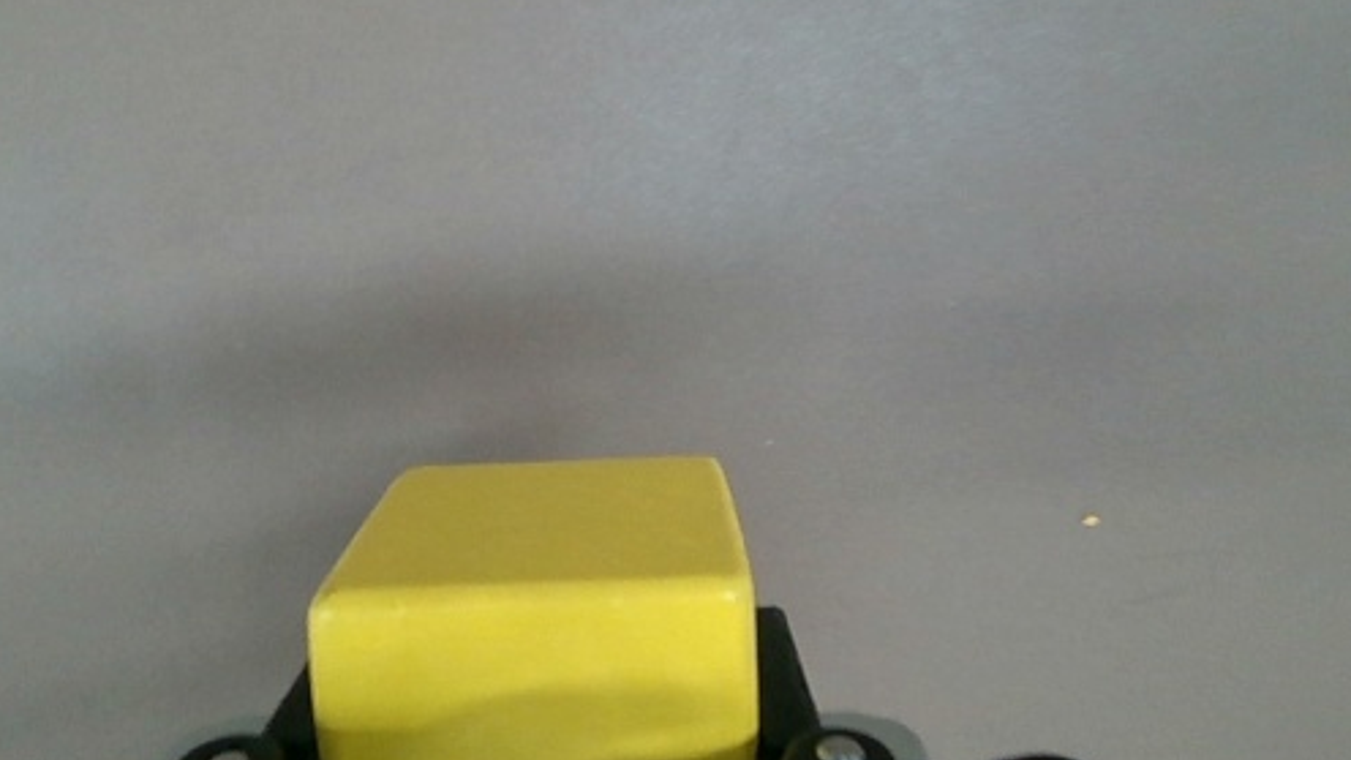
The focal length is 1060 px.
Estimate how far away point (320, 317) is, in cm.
28.2
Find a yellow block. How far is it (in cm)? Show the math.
Location: (535, 630)
Edge pixels: (314, 703), (755, 687)
Apparent size = √((755 − 314)² + (703 − 687)²) = 441 px
True size ≈ 5.0 cm
Depth = focal length × true size / apparent size = 1060 × 5.0 / 441 = 12.0 cm
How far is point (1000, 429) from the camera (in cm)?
28.2
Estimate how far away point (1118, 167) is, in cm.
27.7
